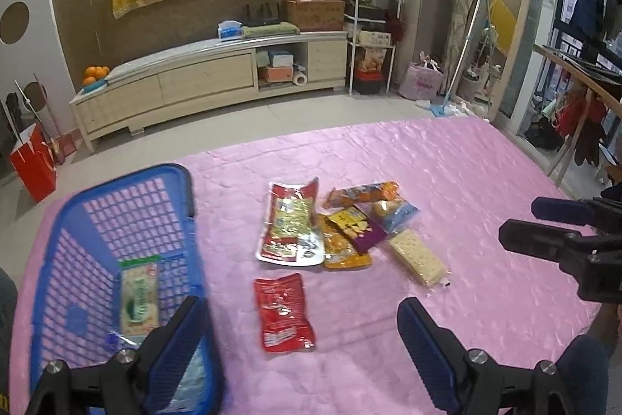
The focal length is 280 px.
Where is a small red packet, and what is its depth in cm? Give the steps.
Location: (282, 312)
Edge pixels: (259, 318), (305, 311)
Size in the image = sqrt((305 - 259)^2 + (318 - 311)^2) = 47 px
Real size: about 5.1 cm
Depth = focal length * real size / size in the image = 280 * 5.1 / 47 = 30.4 cm
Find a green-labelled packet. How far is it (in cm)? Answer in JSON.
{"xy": [139, 298], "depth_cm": 28.4}
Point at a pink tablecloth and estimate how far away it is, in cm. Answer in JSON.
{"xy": [454, 171], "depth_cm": 46.1}
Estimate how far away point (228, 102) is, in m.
1.483
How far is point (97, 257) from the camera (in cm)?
28.2
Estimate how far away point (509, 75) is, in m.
1.221
